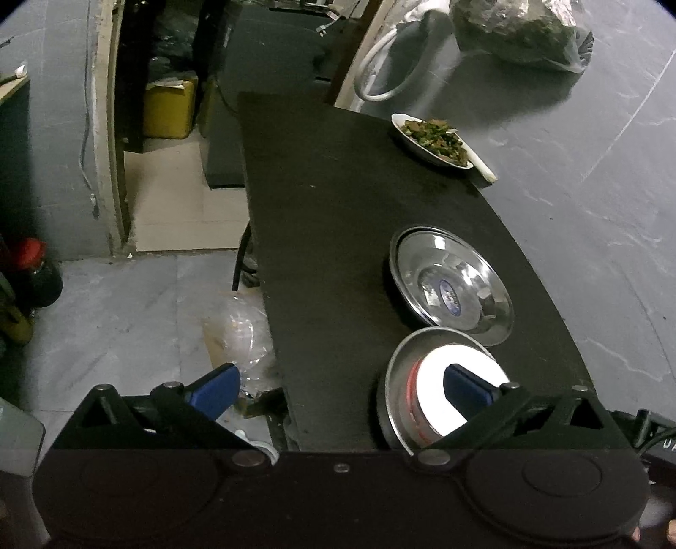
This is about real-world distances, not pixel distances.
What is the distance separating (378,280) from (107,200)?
3.200 feet

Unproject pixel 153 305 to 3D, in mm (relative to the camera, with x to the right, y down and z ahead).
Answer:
(-658, 53, 962)

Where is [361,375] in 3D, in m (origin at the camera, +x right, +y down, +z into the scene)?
(0.015, 0.071, 0.259)

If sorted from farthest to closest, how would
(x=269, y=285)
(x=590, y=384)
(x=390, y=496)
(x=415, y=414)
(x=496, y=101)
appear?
(x=496, y=101) > (x=590, y=384) > (x=269, y=285) > (x=415, y=414) > (x=390, y=496)

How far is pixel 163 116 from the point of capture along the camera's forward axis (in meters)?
1.31

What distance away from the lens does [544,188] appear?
47.9 centimetres

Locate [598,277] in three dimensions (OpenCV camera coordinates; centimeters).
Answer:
(42.2, -2.2, 40.0)

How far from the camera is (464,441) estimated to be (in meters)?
0.07

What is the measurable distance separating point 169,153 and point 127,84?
0.48 metres

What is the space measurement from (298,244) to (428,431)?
0.710 feet

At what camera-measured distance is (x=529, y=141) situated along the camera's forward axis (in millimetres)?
490

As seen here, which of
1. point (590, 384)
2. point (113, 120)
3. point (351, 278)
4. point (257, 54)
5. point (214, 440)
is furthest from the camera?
point (257, 54)

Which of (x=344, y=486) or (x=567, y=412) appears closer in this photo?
(x=344, y=486)

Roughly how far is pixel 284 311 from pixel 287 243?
0.08m

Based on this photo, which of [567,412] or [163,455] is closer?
[163,455]

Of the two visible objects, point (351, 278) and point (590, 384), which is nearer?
point (351, 278)

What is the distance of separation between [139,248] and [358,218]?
3.466ft

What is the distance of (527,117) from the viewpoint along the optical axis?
479 mm

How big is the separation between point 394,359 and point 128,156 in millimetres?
1767

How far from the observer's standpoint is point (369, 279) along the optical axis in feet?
1.08

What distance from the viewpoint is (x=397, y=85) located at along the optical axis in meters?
0.73

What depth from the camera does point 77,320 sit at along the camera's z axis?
2.612 ft

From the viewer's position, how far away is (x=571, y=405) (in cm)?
7.5
